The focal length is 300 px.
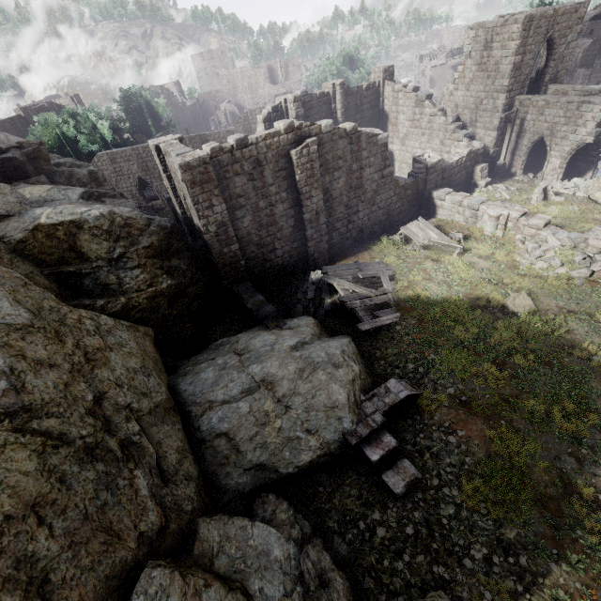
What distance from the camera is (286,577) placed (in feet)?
20.2

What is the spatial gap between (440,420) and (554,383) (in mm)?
3859

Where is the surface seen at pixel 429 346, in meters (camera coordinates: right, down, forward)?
(4.94, 1.78, 11.50)

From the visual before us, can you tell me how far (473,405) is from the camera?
9.39 metres

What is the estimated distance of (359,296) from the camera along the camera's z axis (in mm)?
13531

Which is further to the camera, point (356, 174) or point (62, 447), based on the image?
point (356, 174)

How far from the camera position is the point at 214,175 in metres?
12.3

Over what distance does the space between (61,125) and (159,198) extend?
500 inches

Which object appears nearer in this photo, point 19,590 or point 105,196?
point 19,590

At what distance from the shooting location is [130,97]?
47.8 metres

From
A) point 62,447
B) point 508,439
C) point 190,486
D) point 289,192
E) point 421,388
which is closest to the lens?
point 62,447

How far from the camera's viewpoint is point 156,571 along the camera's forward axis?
5.17 m

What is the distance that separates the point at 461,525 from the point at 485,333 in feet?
22.3

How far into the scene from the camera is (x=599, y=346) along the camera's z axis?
1020cm

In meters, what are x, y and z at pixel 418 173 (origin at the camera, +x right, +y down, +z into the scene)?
(7.48, -8.08, 19.08)

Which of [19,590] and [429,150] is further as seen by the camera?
[429,150]

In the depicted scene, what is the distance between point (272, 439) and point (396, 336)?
21.2ft

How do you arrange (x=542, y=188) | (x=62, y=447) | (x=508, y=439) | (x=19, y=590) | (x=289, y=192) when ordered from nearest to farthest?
(x=19, y=590) → (x=62, y=447) → (x=508, y=439) → (x=289, y=192) → (x=542, y=188)

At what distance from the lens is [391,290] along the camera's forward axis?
14469 millimetres

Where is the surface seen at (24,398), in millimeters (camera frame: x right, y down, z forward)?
(-5360, 1908, 5844)

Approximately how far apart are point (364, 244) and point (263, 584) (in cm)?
1667

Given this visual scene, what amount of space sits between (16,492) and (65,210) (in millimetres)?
9140

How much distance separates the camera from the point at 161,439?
780cm
